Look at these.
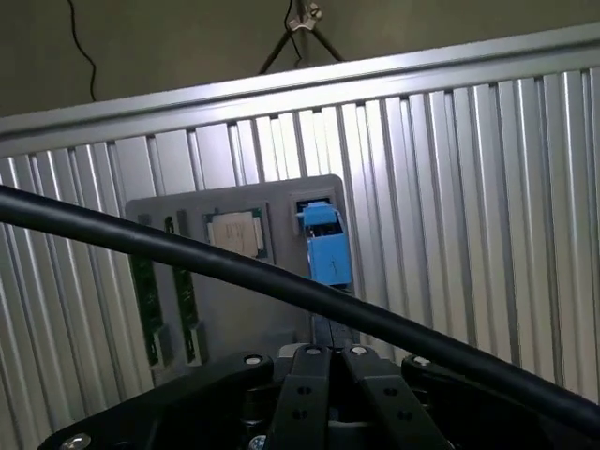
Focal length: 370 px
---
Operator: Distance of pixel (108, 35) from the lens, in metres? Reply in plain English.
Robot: The z-distance from the camera to pixel (108, 35) is 1.169 metres.
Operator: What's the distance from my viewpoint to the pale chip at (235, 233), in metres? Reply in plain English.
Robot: The pale chip at (235, 233) lies at roughly 0.332 metres from the camera.
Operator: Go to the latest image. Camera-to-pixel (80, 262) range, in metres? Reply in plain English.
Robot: The estimated depth of pixel (80, 262) from the camera is 0.366 metres.
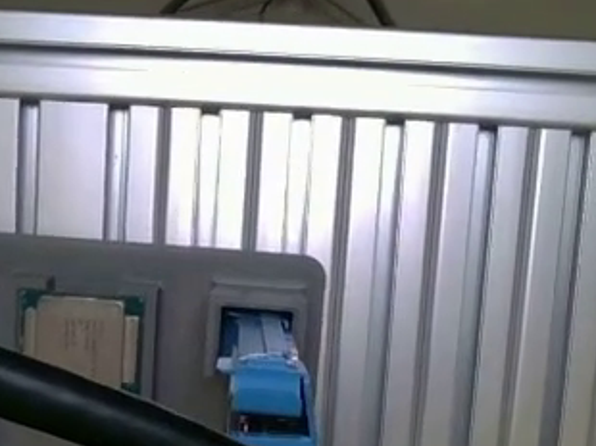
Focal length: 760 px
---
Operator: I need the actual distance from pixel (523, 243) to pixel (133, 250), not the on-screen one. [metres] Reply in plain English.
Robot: Straight-line distance, pixel (523, 243) to pixel (133, 250): 0.171 metres.
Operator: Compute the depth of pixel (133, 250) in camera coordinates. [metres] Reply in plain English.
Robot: Seen from the camera, pixel (133, 250) lies at a depth of 0.326 metres.
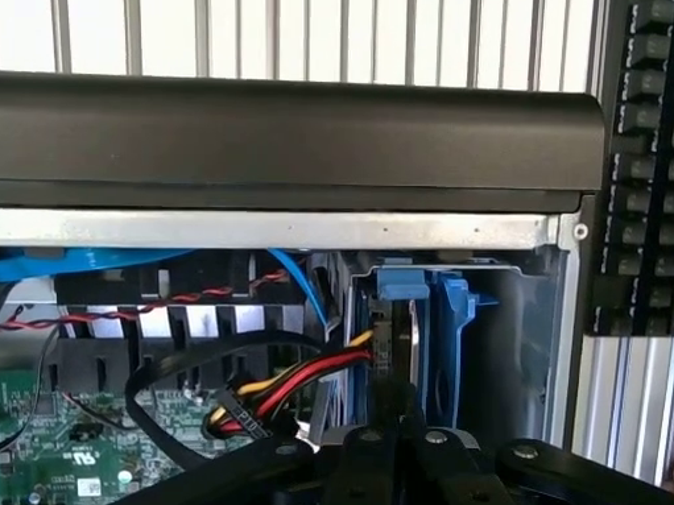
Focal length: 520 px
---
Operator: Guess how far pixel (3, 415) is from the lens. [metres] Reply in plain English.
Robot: Along the camera's viewing axis, pixel (3, 415) is 0.310 metres out.
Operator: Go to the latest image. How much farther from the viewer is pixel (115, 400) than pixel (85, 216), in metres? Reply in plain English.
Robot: Pixel (115, 400) sits deeper in the scene than pixel (85, 216), by 0.166 metres.
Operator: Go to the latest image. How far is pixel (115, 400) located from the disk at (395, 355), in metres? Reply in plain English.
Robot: The actual distance between pixel (115, 400) and the disk at (395, 355) is close to 0.211 metres.
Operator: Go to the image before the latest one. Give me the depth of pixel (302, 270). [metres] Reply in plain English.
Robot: In camera coordinates, pixel (302, 270) has a depth of 0.330 metres.
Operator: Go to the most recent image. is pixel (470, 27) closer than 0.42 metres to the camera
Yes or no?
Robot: Yes.
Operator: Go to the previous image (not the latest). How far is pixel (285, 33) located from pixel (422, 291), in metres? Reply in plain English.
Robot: Pixel (285, 33) and pixel (422, 291) are 0.127 metres apart.
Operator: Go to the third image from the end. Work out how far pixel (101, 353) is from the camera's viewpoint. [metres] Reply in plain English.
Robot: The range from the camera to pixel (101, 353) is 0.375 metres.
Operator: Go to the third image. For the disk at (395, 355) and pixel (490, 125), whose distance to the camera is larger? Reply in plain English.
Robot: Ranking the disk at (395, 355) and pixel (490, 125) by depth, the farther comes out as the disk at (395, 355).
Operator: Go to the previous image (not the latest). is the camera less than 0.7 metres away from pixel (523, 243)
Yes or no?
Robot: Yes.
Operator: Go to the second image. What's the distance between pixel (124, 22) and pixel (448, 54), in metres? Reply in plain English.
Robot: Pixel (448, 54) lies at a distance from pixel (124, 22) of about 0.141 metres.
